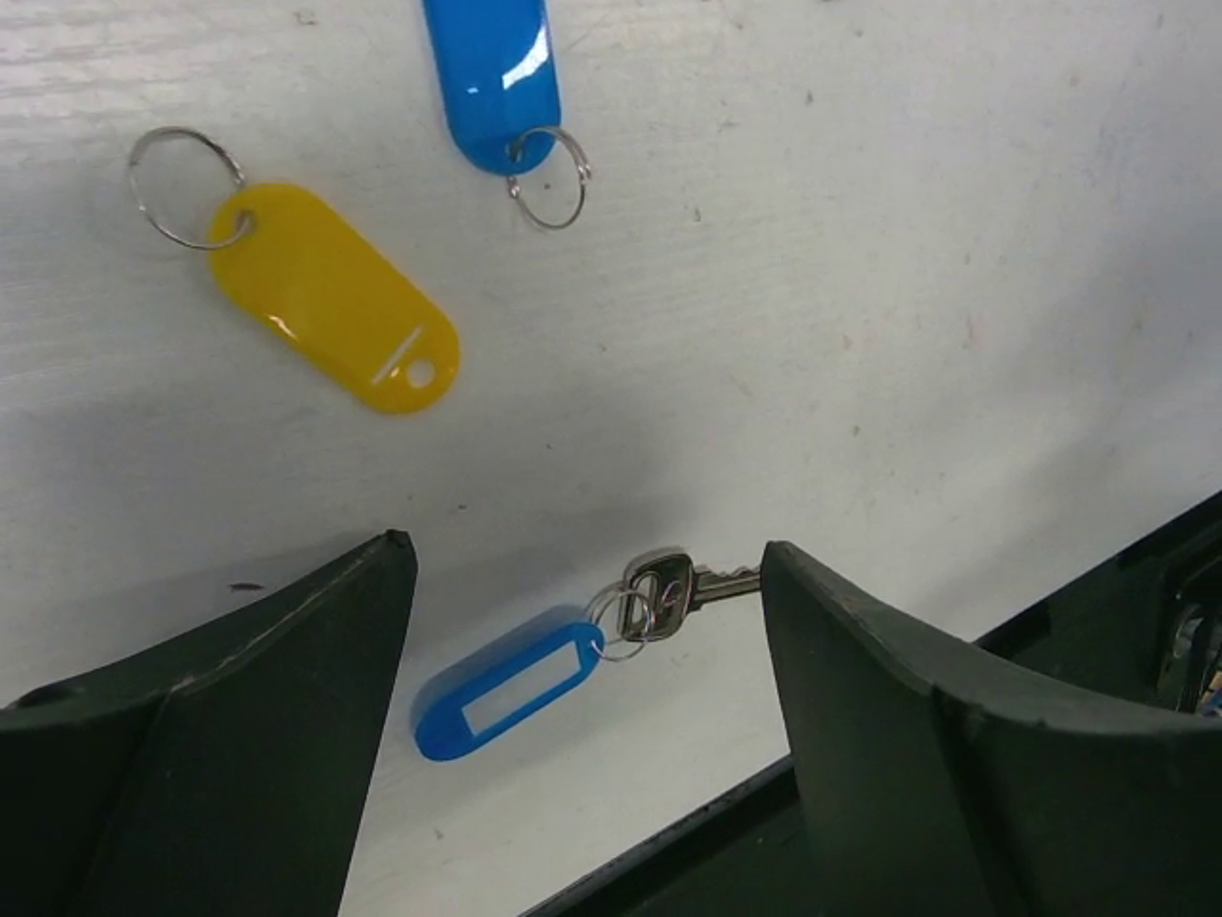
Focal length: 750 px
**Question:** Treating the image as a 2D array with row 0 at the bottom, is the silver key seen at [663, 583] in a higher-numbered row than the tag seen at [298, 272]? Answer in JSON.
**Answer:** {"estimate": "no"}

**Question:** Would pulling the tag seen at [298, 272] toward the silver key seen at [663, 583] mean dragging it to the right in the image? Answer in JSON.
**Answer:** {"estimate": "yes"}

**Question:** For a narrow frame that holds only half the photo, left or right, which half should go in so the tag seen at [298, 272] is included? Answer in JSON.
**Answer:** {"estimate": "left"}

